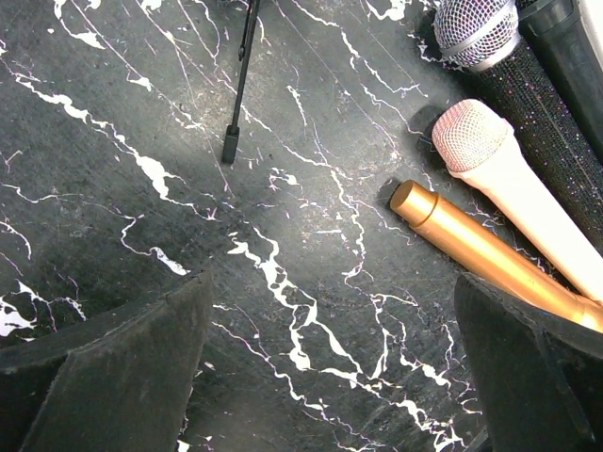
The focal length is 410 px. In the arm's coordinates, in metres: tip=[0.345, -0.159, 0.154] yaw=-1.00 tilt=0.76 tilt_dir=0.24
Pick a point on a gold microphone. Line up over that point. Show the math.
Gold microphone: at (438, 220)
Spot straight below the gripper: (275, 223)
Error right in the picture ≈ 0.107 m
Error up in the picture ≈ 0.002 m
Picture right, in the arm's axes = (cos(yaw), sin(yaw)) = (cos(-1.00), sin(-1.00)) = (0.540, -0.841)
Picture up, in the arm's axes = (-sin(yaw), cos(yaw)) = (0.841, 0.540)
Move = error right × picture right + error up × picture up = 0.107 × (0.540, -0.841) + 0.002 × (0.841, 0.540) = (0.059, -0.089) m
Target = tip + move = (0.345, -0.159) + (0.059, -0.089) = (0.404, -0.248) m
Distance to move = √(0.059² + (-0.089)²) = 0.107 m
Already lined up (within 0.02 m)? 0.107 ≥ 0.02, so no
